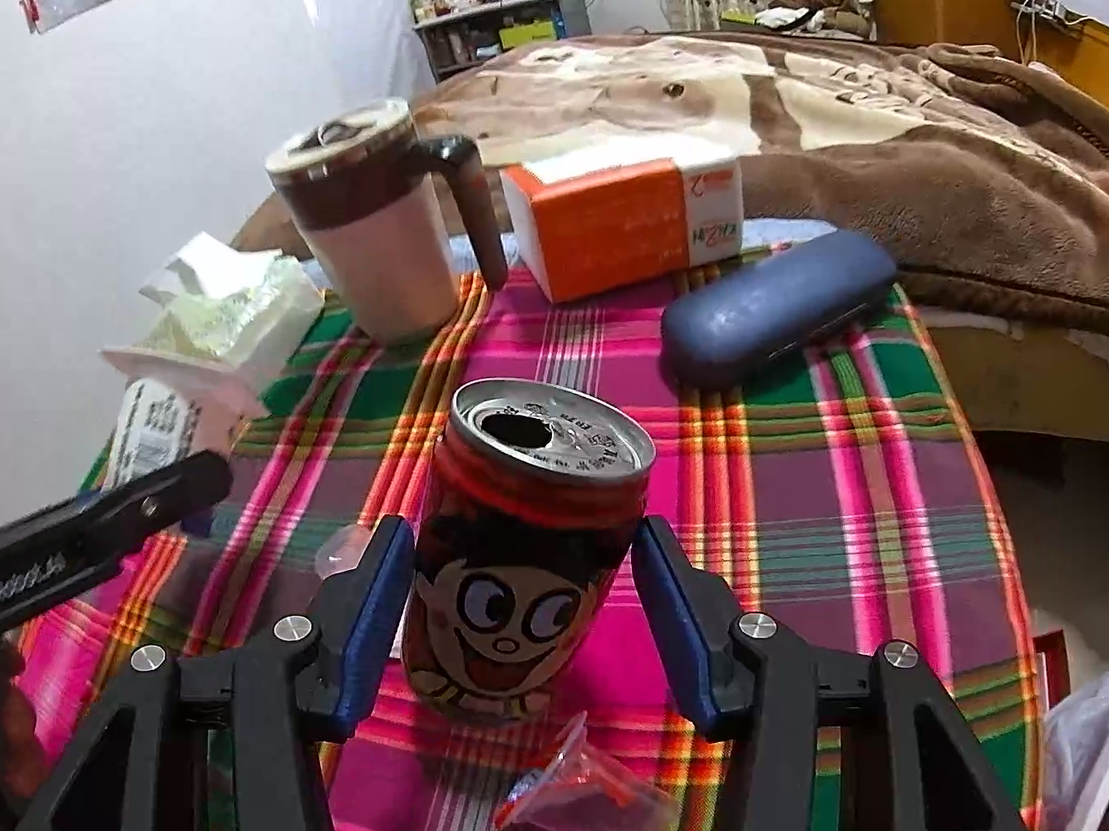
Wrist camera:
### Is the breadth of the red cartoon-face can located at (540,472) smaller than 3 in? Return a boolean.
True

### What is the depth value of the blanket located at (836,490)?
Close to 6.8 in.

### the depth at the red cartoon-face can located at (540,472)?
That's 3.7 in.

